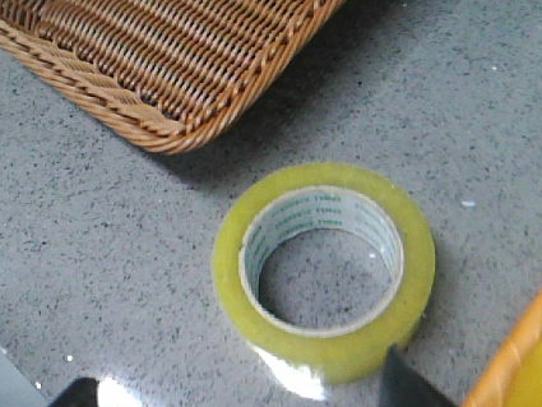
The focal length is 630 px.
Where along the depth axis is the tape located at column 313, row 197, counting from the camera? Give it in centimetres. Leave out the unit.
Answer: 33.6
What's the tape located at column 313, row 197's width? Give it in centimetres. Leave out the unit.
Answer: 10.9
